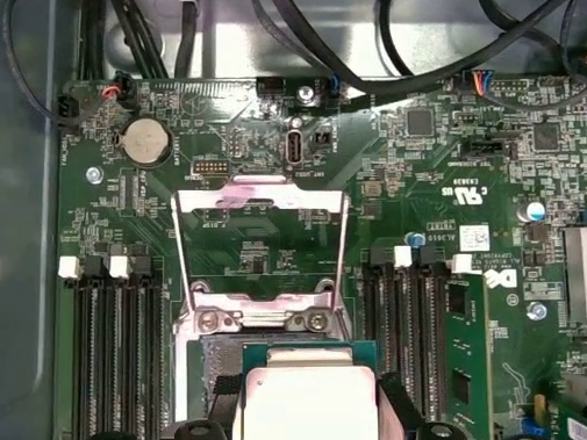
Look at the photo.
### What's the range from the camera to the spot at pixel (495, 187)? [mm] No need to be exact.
about 209mm

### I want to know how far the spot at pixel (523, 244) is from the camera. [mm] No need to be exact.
about 208mm

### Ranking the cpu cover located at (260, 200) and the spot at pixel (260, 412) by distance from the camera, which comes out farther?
the cpu cover located at (260, 200)

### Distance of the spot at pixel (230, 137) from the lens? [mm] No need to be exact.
about 206mm

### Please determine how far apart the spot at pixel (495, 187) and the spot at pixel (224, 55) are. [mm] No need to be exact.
about 142mm

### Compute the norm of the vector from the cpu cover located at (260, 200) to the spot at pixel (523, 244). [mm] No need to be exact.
about 119mm

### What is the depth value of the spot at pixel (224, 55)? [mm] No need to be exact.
about 223mm

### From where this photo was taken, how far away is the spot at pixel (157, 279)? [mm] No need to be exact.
about 199mm

